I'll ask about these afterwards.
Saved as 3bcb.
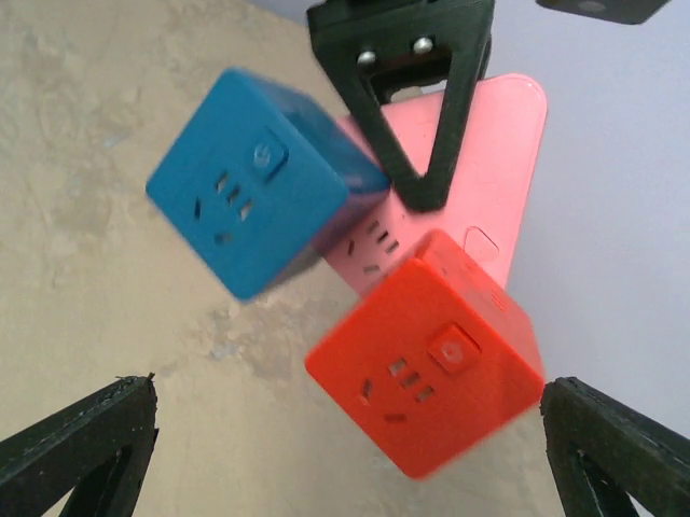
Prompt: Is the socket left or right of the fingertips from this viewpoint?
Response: right

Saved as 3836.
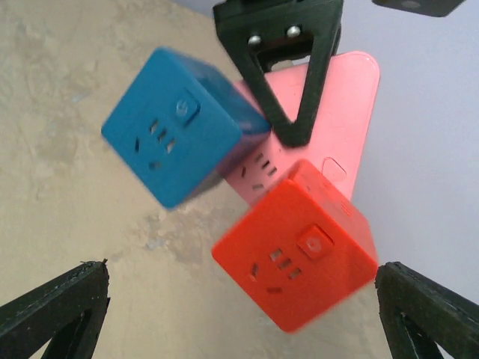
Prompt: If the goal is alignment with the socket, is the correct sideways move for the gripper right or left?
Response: right

